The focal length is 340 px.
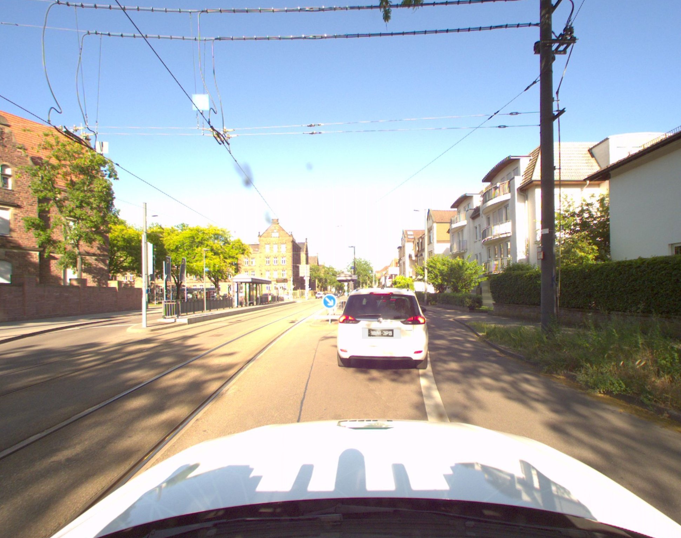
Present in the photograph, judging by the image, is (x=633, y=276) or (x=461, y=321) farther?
(x=461, y=321)

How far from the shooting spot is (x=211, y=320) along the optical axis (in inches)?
816

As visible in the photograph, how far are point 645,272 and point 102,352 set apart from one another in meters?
15.1

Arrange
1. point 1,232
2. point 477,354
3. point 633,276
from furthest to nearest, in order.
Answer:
point 1,232 > point 633,276 > point 477,354

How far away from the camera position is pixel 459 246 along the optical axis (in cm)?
3754

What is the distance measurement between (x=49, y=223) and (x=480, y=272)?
38.6 m

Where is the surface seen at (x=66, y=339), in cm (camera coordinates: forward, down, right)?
(1284, 256, -987)

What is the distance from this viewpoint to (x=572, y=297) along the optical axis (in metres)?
11.8

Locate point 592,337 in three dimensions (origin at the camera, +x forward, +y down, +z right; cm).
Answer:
(551, 115, 432)

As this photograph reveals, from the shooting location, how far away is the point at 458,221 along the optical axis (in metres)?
39.9

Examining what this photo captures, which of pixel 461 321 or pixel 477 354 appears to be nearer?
pixel 477 354

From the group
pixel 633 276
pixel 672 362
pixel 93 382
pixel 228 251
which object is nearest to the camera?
pixel 672 362

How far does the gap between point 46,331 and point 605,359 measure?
20236mm

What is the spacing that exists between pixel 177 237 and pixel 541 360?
57.6 metres

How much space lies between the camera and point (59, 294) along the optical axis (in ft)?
79.0

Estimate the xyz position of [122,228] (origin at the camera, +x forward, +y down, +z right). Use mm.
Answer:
(58504, -6258, -35304)

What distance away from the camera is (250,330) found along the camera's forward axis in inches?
565

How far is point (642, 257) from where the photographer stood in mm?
9232

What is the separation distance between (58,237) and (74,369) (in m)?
37.4

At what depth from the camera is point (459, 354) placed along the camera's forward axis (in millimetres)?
8187

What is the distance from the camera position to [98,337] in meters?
13.1

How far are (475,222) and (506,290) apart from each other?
18.5 m
